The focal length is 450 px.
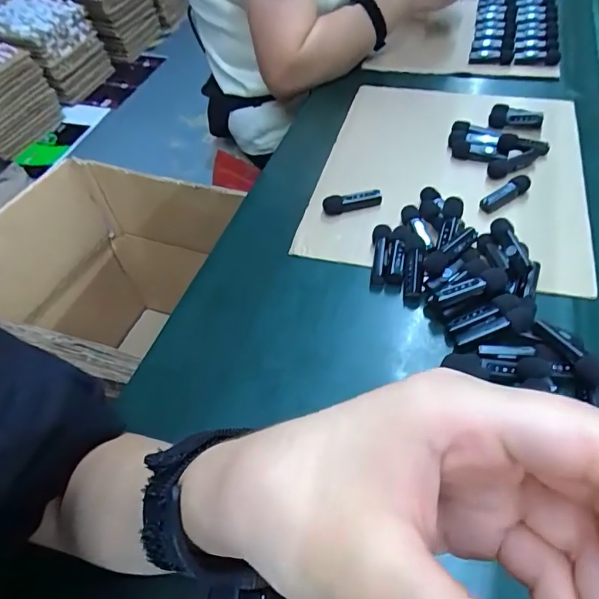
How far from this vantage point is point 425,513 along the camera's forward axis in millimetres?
98

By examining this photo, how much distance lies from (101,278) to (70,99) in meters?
1.616

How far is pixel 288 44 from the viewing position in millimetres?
656

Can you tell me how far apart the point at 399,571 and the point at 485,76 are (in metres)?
0.750

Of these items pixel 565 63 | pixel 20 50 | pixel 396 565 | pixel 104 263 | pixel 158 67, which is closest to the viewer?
pixel 396 565

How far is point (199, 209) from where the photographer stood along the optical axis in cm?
72.4

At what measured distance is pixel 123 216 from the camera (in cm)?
81.0

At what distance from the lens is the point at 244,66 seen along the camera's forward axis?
78.1 cm

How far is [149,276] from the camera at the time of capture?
983 millimetres

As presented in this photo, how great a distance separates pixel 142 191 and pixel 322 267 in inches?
16.26

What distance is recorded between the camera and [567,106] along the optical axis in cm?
57.3

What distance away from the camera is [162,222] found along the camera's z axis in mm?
784

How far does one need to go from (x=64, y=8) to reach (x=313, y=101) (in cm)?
224.3

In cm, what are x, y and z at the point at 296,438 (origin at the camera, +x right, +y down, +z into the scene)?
(0.0, 3.7, 11.8)

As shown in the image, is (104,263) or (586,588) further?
(104,263)

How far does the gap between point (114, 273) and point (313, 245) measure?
2.163 feet

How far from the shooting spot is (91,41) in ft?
7.516

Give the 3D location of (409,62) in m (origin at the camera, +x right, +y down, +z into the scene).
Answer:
(0.177, -0.379, 0.713)

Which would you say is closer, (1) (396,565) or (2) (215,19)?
(1) (396,565)

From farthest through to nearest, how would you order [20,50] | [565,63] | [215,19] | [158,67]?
[158,67] → [20,50] → [215,19] → [565,63]

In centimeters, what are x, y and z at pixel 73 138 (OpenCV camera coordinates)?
(-101.5, -72.5, 214.4)

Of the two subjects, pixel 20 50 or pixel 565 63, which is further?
pixel 20 50

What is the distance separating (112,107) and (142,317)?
163.4 cm
